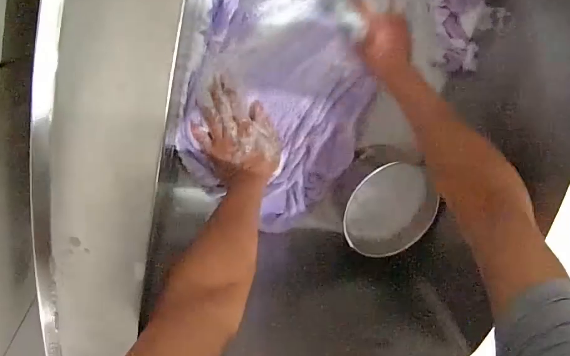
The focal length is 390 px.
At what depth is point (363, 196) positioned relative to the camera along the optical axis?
0.576m

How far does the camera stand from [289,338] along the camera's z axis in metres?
0.441

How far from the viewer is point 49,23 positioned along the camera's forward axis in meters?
0.184

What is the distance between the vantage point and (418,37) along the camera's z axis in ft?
1.771

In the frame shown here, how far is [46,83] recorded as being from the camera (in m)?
0.199

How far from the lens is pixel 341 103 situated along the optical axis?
1.872 ft

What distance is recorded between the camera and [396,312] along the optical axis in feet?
1.650

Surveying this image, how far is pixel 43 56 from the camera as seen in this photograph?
19.1 cm

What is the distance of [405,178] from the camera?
559 millimetres
